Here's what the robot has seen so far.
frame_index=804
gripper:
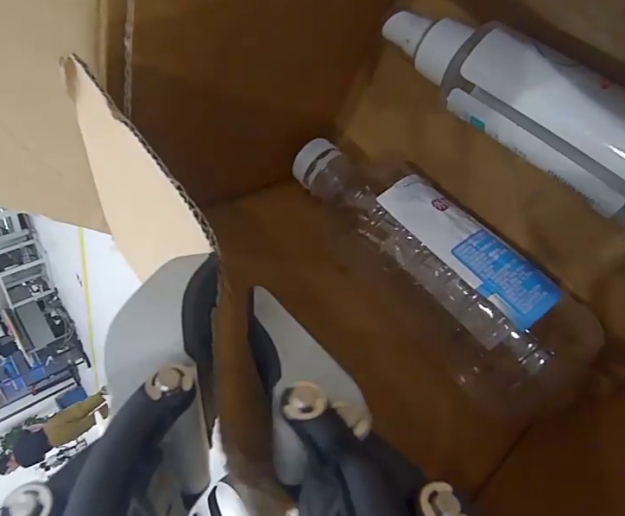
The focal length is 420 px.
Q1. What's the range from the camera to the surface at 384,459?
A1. 7.9 cm

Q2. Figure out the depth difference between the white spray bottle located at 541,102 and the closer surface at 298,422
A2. 9.6 cm

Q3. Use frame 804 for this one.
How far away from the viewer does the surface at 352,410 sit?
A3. 8.9 cm

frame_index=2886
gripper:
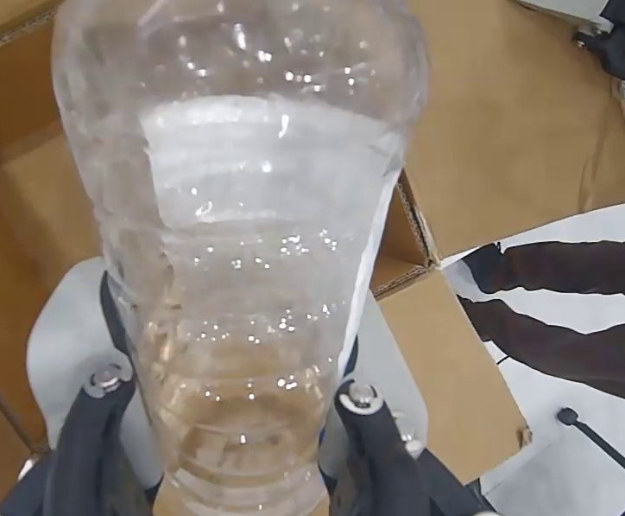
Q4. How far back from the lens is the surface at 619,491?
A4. 168.5 cm

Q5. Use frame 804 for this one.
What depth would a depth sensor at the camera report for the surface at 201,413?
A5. 8.5 cm

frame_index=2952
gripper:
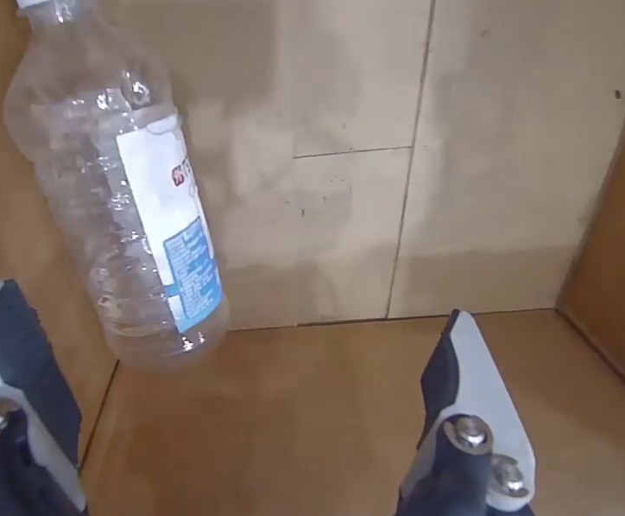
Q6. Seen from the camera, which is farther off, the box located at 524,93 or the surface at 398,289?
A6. The surface at 398,289

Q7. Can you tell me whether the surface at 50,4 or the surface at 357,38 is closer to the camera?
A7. The surface at 50,4

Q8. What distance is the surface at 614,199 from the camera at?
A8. 26.2 cm

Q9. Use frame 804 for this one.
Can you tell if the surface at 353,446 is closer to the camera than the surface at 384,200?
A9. Yep

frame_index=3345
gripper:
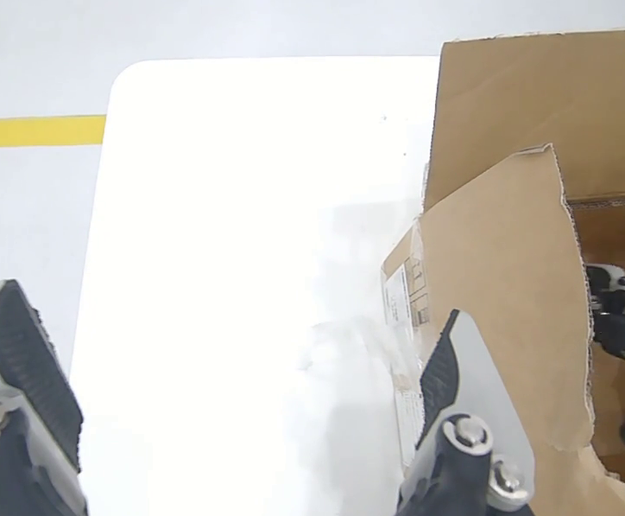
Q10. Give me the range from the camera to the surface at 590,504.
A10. 21.2 cm

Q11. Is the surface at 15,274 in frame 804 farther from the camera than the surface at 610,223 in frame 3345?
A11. Yep

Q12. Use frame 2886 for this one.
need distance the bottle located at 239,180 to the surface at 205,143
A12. 0.8 cm

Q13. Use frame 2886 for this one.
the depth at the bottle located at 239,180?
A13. 7.2 cm

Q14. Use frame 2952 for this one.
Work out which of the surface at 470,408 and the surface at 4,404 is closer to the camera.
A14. The surface at 4,404

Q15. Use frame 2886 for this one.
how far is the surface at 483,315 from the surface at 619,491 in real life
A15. 115.2 cm

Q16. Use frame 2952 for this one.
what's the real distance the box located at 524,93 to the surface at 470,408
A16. 20.0 cm

